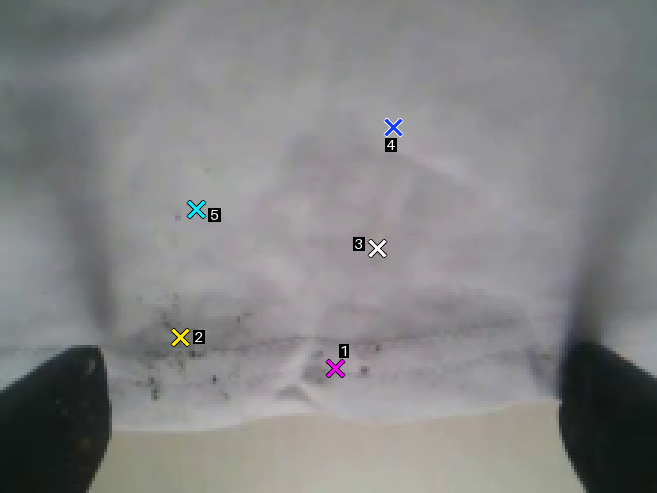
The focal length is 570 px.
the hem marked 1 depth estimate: 13.0 centimeters
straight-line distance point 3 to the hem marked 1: 3.0 centimeters
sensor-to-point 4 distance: 11.1 centimeters
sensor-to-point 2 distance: 12.9 centimeters
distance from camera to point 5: 11.9 centimeters
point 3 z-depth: 12.0 centimeters
